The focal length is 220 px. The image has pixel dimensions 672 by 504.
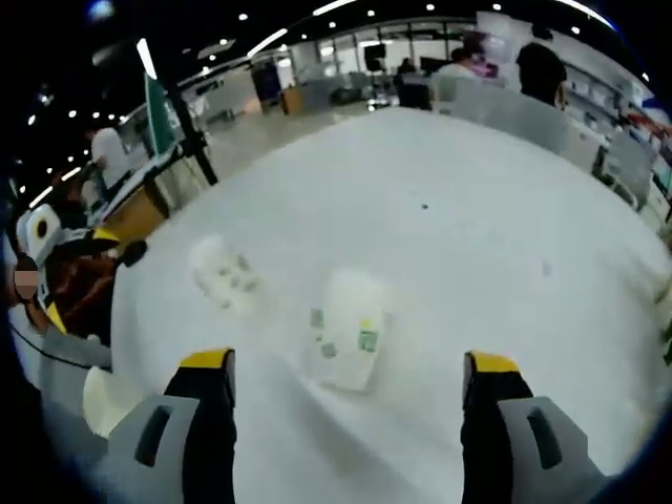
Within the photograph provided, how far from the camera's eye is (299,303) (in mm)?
233

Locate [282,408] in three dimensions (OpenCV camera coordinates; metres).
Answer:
(-0.058, 0.138, 0.158)

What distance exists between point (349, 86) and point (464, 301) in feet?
16.366

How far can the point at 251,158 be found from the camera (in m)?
2.766

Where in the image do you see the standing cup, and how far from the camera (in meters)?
(223,273), 0.199 meters

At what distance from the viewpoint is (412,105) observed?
3.324 m

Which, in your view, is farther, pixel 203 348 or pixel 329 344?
pixel 203 348

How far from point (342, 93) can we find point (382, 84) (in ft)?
2.842

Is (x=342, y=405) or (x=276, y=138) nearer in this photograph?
(x=342, y=405)

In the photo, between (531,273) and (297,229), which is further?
(297,229)

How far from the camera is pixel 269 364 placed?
189 mm

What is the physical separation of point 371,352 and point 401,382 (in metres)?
0.053

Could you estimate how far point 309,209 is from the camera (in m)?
0.348

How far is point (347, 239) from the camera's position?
0.289m

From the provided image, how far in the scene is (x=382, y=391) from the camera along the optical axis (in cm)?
16.2

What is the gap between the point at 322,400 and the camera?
0.162 m

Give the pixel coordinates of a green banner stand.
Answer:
(163, 116)

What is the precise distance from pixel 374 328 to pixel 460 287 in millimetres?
122

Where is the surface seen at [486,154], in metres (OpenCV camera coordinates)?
(0.337, -0.244, 0.424)
